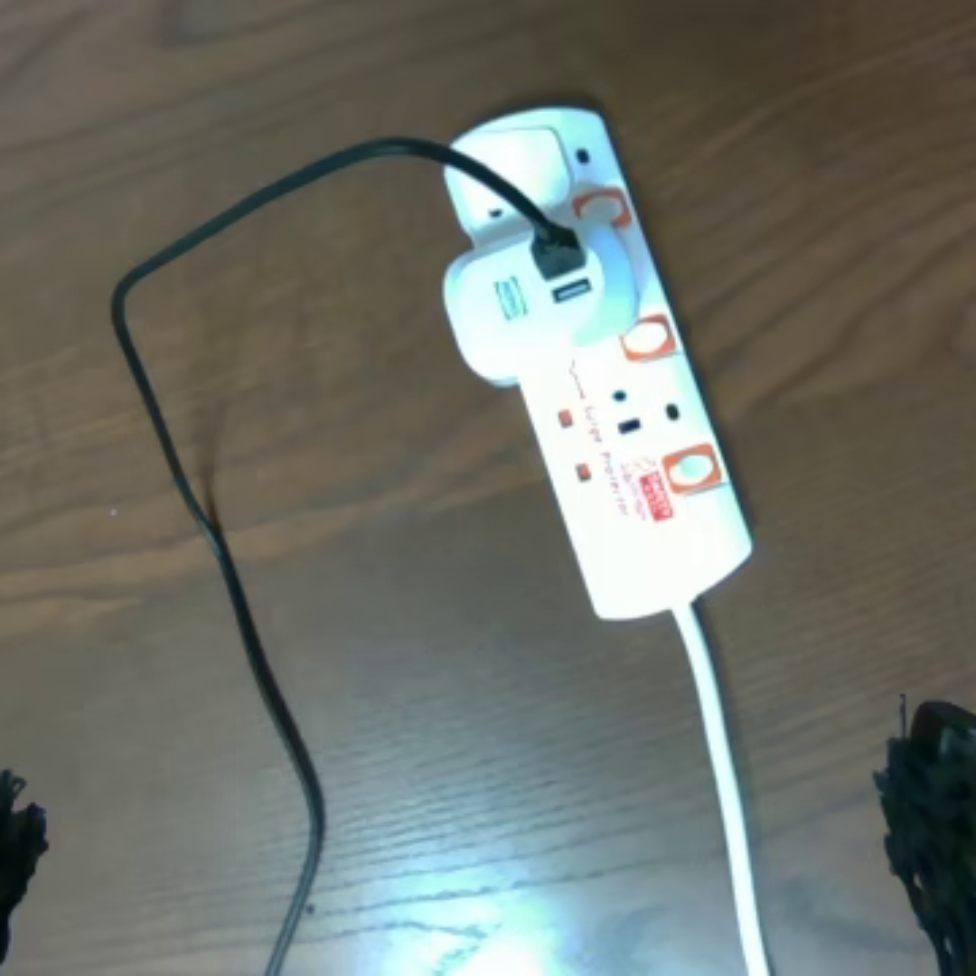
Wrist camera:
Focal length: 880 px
Measured at the fingertips, my distance to the white power strip near 573,337 is 24.3 cm.
